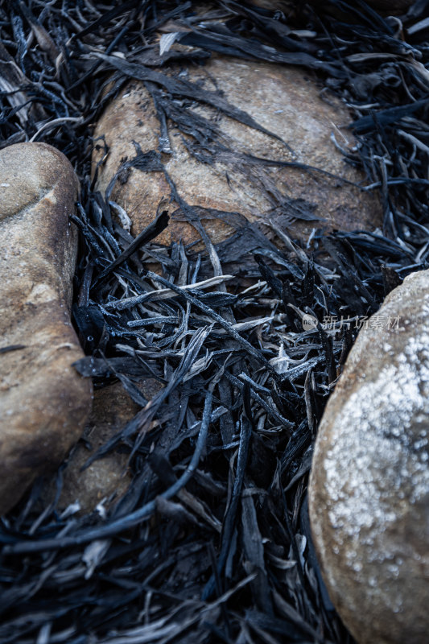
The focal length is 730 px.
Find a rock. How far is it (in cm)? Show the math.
Location: (237, 174)
Opposite edges: (97, 145), (360, 174)
Apparent size = √((360 - 97)² + (174 - 145)²) = 265 px
Actual size ≈ 22.0 cm
Distance from the camera = focal length · actual size / apparent size = 730 · 22.0 / 265 = 60.6 cm
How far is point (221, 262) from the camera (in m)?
0.570
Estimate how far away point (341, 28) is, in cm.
64.8
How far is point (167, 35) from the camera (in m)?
0.629
